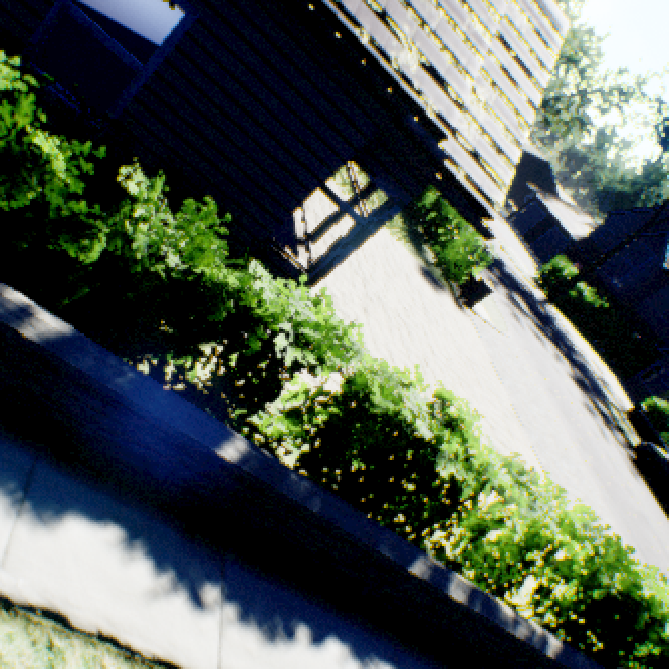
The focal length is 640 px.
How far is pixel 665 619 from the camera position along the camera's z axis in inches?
325

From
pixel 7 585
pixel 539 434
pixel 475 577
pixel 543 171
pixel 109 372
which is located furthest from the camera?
pixel 543 171

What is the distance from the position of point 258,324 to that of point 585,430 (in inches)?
791

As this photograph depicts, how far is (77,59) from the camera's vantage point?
31.9 feet

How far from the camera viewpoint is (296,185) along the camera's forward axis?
277 inches

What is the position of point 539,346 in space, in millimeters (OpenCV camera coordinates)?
(8249, 457, 27156)

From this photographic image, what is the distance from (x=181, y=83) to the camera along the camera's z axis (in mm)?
6261

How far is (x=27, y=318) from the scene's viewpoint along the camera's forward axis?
13.9ft

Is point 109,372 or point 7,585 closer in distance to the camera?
point 7,585

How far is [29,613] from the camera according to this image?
3.77 meters

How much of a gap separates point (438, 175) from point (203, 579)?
482 centimetres

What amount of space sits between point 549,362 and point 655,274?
27.3 meters

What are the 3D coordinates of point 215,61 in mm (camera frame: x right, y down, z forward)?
(-1179, -2685, 6176)

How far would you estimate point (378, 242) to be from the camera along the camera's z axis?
1739 centimetres

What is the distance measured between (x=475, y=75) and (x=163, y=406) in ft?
16.0

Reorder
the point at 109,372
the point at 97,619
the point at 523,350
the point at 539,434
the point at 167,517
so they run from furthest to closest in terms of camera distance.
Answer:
the point at 523,350 > the point at 539,434 > the point at 167,517 > the point at 109,372 > the point at 97,619

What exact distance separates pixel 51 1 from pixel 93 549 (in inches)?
191

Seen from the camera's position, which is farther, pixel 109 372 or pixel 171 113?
pixel 171 113

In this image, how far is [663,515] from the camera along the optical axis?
23798mm

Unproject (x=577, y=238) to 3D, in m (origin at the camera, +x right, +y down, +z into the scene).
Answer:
(20.44, -8.30, 56.72)

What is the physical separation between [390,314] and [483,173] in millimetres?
6651

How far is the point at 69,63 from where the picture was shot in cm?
941

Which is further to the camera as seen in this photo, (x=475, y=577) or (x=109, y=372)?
(x=475, y=577)
